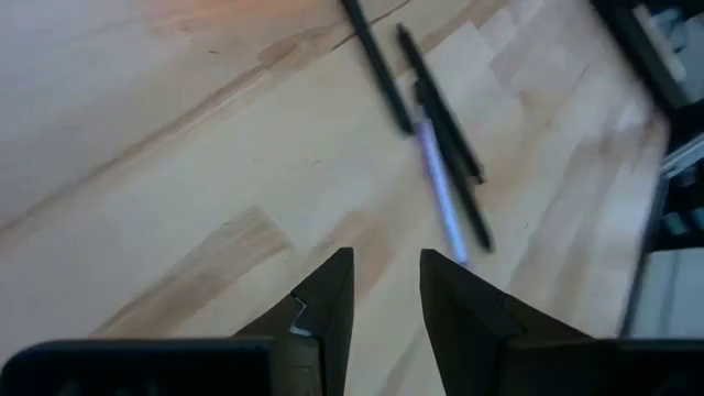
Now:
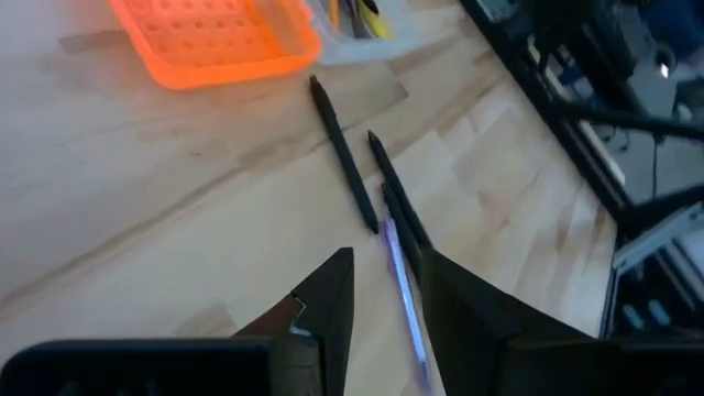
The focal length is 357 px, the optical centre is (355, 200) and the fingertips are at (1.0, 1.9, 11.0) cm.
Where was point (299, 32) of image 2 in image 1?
out of view
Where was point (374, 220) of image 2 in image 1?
[408, 121]
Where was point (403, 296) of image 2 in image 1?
[440, 200]
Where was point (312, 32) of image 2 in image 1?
out of view
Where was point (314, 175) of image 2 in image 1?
[341, 74]
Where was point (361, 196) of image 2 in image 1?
[393, 96]
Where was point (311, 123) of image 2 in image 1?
[335, 15]
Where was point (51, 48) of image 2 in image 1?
out of view
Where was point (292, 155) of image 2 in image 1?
[317, 51]
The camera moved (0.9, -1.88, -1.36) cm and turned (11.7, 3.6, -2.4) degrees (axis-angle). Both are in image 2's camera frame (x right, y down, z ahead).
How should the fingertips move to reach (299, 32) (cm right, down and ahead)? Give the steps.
In image 1: out of view, so can't triangulate
Depth by eye ≈ 30.2 cm
Right of the camera = (x - centre x) · depth / focal length = (299 - 355) · 30.2 / 357 = -4.7 cm
Down from the camera = (y - centre y) · depth / focal length = (32 - 200) · 30.2 / 357 = -14.2 cm
Offset = (right, down, depth) - fingertips = (-4.7, -14.2, 30.2) - (1.0, 1.9, 11.0) = (-5.7, -16.1, 19.2) cm
Is that point where the fingertips would close? no
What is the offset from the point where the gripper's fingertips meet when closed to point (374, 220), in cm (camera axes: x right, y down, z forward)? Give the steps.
In image 1: (408, 121)
Lens distortion: small
Without the rotation = (408, 121) rotated by (-11.7, -3.6, 2.4) degrees = (386, 197)
Shift in y = 197 - 220 = -23 px
Pixels from centre = 197 - 200 = -3 px
Depth = (focal length · move down - pixels from centre · move ahead) / shift = (357 · (-1.88) - (-3) · (-1.36)) / (-23) = (-671.16 - 4.08) / (-23) = -675.24 / (-23) = 29.4 cm
Right of the camera = (x - centre x) · depth / focal length = (374 - 355) · 29.4 / 357 = 1.6 cm
Down from the camera = (y - centre y) · depth / focal length = (220 - 200) · 29.4 / 357 = 1.6 cm
Offset = (right, down, depth) - fingertips = (1.6, 1.6, 29.4) - (1.0, 1.9, 11.0) = (0.6, -0.3, 18.4) cm
Is that point where the fingertips would close? no
